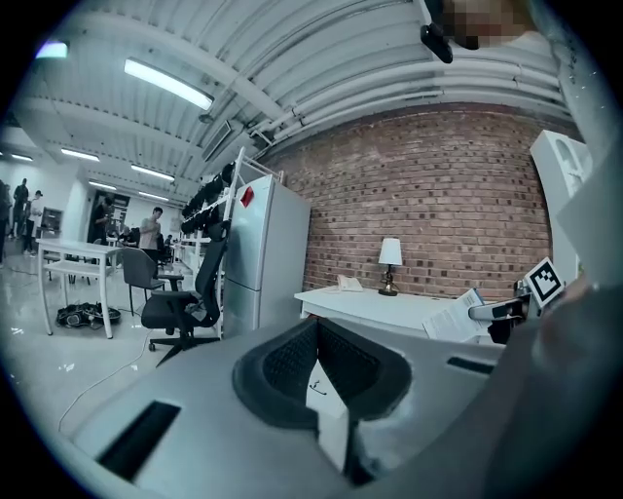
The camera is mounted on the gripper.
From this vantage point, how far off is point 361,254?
The depth is 1.16 metres.

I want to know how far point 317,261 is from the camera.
Maybe 1.39 metres.

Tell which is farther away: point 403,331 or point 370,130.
Point 370,130, I'd say.

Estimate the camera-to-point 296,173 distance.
That's 1.70 metres.

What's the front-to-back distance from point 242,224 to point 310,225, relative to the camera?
Around 0.39 metres deeper.

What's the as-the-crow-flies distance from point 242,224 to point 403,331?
That's roughly 1.21 metres.

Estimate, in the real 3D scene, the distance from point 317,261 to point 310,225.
Around 0.38 metres.

